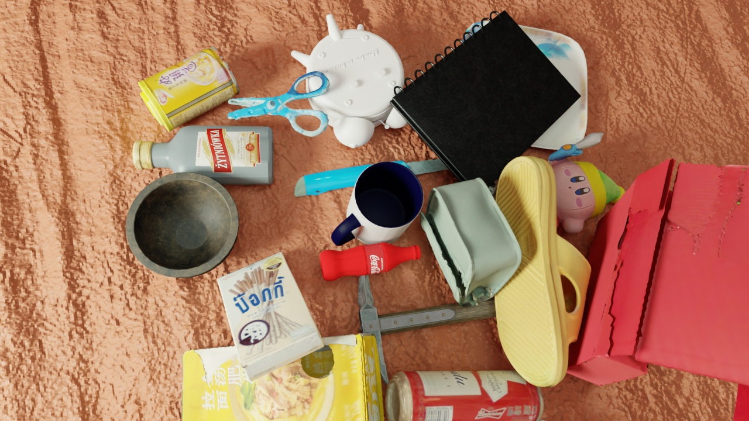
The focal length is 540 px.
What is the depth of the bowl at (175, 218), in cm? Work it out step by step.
Opposite edges: (125, 225), (238, 225)
Real size parallel to the image plane: about 13.2 cm
Apparent size = 238 - 125 = 113 px
Depth = focal length * real size / apparent size = 540 * 13.2 / 113 = 63.1 cm
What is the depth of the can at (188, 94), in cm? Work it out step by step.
Opposite edges: (148, 108), (228, 65)
Real size parallel to the image plane: about 11.3 cm
Apparent size = sqrt((228 - 148)^2 + (108 - 65)^2) = 91 px
Depth = focal length * real size / apparent size = 540 * 11.3 / 91 = 67.1 cm
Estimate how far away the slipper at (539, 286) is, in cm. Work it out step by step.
Opposite edges: (542, 158), (539, 386)
Real size parallel to the image plane: about 26.5 cm
Apparent size = sqrt((542 - 539)^2 + (386 - 158)^2) = 228 px
Depth = focal length * real size / apparent size = 540 * 26.5 / 228 = 62.8 cm
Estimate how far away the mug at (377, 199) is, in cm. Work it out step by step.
Opposite edges: (334, 243), (415, 175)
Real size parallel to the image plane: about 12.6 cm
Apparent size = sqrt((415 - 334)^2 + (243 - 175)^2) = 106 px
Depth = focal length * real size / apparent size = 540 * 12.6 / 106 = 64.2 cm
